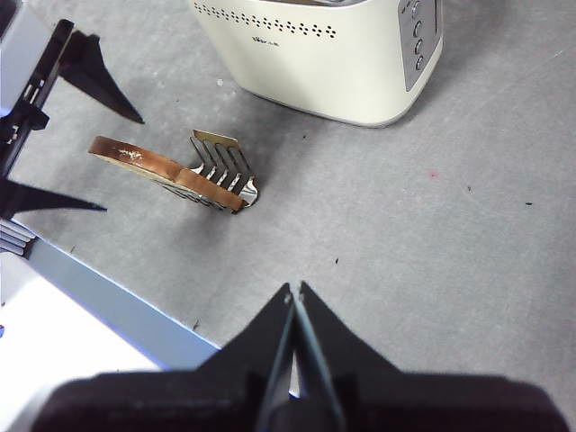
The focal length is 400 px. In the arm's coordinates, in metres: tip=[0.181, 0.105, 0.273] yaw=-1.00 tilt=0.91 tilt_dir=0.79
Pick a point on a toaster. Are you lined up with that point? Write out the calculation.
Toaster: at (355, 62)
Going straight down, the gripper lands at: (374, 397)
Gap right in the image ≈ 0.015 m, after correcting for the viewing angle (in raw pixels, the point is left of the landing spot)
Gap up in the image ≈ 0.264 m
Image right, in the arm's axes = (cos(yaw), sin(yaw)) = (cos(-1.00), sin(-1.00)) = (0.540, -0.841)
Image up, in the arm's axes = (-sin(yaw), cos(yaw)) = (0.841, 0.540)
Move = gap right * image right + gap up * image up = 0.015 * (0.540, -0.841) + 0.264 * (0.841, 0.540) = (0.230, 0.130) m
Goal = tip + move = (0.181, 0.105) + (0.230, 0.130) = (0.411, 0.235) m
Length of the move = sqrt(0.230^2 + 0.130^2) = 0.264 m
Lined up (within 0.02 m)? 0.264 >= 0.02, so no
